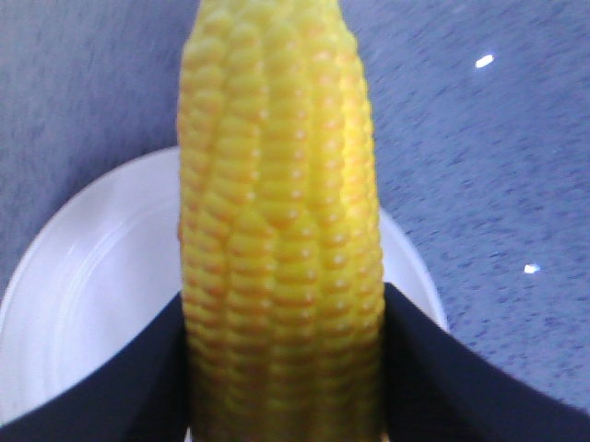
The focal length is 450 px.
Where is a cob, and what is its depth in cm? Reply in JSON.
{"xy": [279, 230], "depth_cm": 8.6}
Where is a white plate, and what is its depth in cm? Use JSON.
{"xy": [95, 276], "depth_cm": 22.2}
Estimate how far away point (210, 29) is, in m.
0.090
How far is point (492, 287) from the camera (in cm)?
22.8
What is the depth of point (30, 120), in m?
0.245
